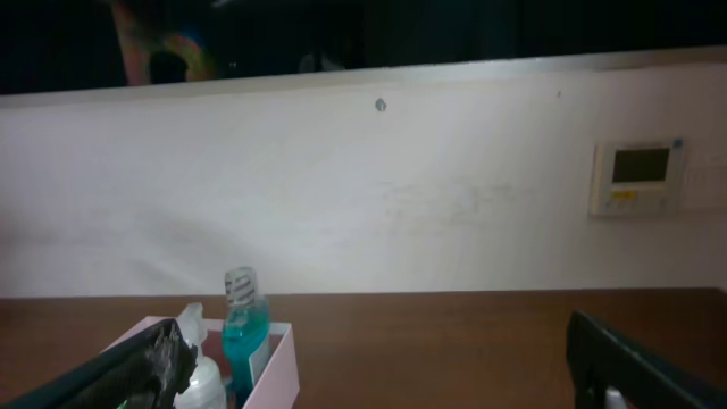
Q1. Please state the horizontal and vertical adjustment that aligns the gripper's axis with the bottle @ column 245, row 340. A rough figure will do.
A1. left: 11 cm; down: 20 cm

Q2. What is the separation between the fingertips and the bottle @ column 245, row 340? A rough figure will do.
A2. 31 cm

